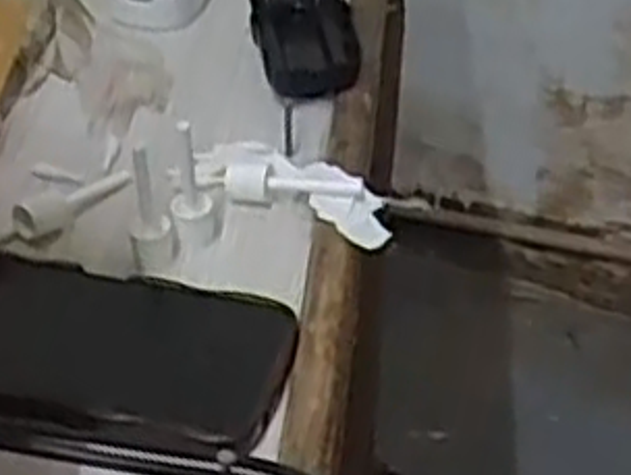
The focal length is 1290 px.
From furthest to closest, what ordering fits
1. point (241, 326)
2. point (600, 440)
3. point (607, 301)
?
point (607, 301)
point (600, 440)
point (241, 326)

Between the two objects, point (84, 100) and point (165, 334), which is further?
point (84, 100)

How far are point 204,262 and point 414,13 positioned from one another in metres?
0.957

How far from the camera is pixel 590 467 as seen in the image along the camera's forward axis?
1454 mm

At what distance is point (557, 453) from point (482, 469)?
0.143 metres

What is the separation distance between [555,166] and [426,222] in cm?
18.3

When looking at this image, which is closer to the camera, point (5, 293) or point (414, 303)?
point (5, 293)

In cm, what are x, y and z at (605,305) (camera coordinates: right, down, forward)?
(36.6, 8.5, 168.3)

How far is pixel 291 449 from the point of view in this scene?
50.1 centimetres

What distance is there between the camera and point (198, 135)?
0.686m

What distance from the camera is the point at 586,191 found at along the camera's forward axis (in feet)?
5.337

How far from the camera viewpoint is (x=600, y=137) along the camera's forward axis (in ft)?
5.150

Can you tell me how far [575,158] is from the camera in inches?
63.18

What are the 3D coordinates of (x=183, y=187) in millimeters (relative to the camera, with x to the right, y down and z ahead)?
(-61, -23, 599)

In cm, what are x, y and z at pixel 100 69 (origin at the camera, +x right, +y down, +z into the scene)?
(-11.4, -8.9, 67.7)

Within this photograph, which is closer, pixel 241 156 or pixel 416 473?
pixel 241 156

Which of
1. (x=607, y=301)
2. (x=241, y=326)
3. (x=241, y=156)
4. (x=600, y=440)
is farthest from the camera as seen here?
(x=607, y=301)

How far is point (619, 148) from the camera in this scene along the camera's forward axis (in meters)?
1.565

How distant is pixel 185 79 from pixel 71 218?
13.4 centimetres

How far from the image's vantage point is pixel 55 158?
0.678 m

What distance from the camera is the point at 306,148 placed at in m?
0.657

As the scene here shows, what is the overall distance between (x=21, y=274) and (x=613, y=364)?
1230 millimetres

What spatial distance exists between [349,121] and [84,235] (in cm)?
15.9
